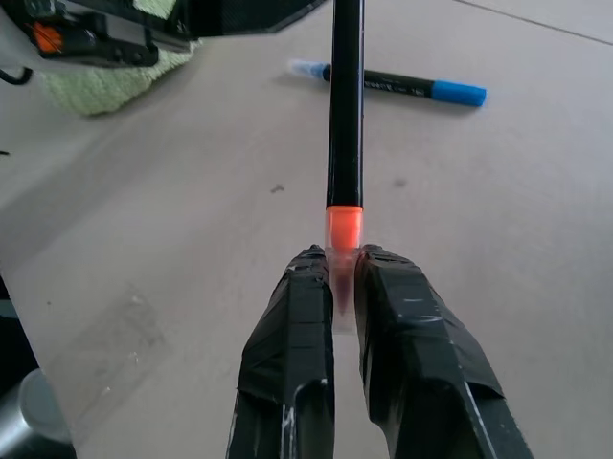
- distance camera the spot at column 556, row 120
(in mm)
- Estimated at 215 mm.
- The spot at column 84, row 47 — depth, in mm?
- It's 138 mm away.
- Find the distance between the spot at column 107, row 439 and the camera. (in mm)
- The depth is 194 mm.
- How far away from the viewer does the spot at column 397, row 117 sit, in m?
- Roughly 0.247 m.
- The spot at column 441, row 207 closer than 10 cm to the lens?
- nope
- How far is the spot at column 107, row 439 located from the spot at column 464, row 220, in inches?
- About 8.7 in, straight-line.
